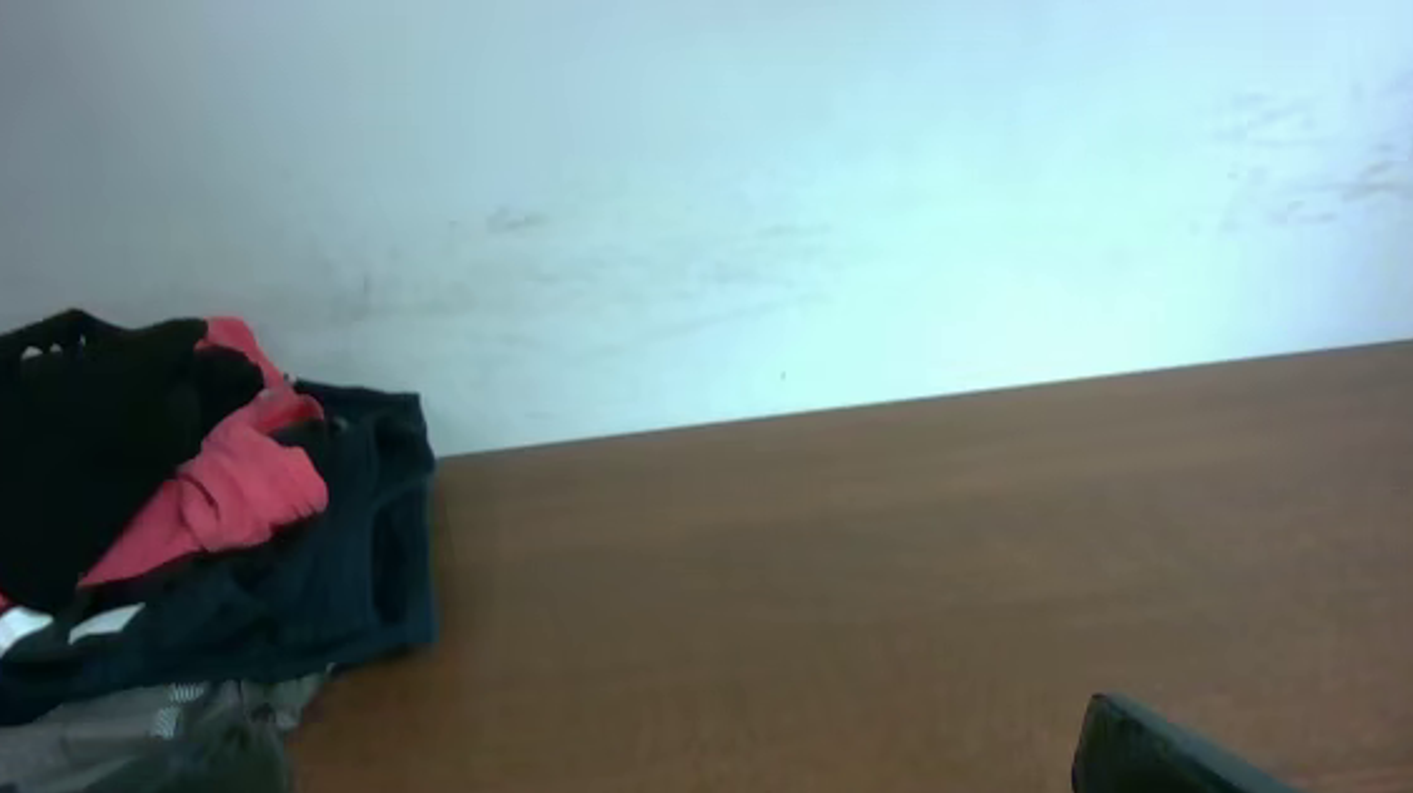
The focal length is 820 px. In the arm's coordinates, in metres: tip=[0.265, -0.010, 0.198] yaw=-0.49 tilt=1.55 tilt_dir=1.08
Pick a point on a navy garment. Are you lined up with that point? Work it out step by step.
Navy garment: pixel (279, 611)
Where the gripper would land if lowered vertically: below the picture
Gap right in the picture: about -0.196 m
Gap up in the picture: about 0.227 m
Picture right, in the arm's axes = (cos(yaw), sin(yaw)) = (cos(-0.49), sin(-0.49)) = (0.882, -0.471)
Picture up, in the arm's axes = (-sin(yaw), cos(yaw)) = (0.471, 0.882)
Move = gap right * picture right + gap up * picture up = -0.196 * (0.882, -0.471) + 0.227 * (0.471, 0.882) = (-0.066, 0.293) m
Goal = tip + move = (0.265, -0.010) + (-0.066, 0.293) = (0.199, 0.283) m
Length of the move = sqrt((-0.066)^2 + 0.293^2) = 0.300 m
Lined up (within 0.02 m)? 0.300 >= 0.02, so no
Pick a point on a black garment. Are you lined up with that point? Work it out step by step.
Black garment: pixel (51, 415)
Where the gripper would land if lowered vertically: below the picture
Gap right in the picture: about -0.299 m
Gap up in the picture: about 0.272 m
Picture right, in the arm's axes = (cos(yaw), sin(yaw)) = (cos(-0.49), sin(-0.49)) = (0.882, -0.471)
Picture up, in the arm's axes = (-sin(yaw), cos(yaw)) = (0.471, 0.882)
Move = gap right * picture right + gap up * picture up = -0.299 * (0.882, -0.471) + 0.272 * (0.471, 0.882) = (-0.136, 0.381) m
Goal = tip + move = (0.265, -0.010) + (-0.136, 0.381) = (0.129, 0.371) m
Length of the move = sqrt((-0.136)^2 + 0.381^2) = 0.405 m
Lined up (within 0.02 m)? 0.405 >= 0.02, so no
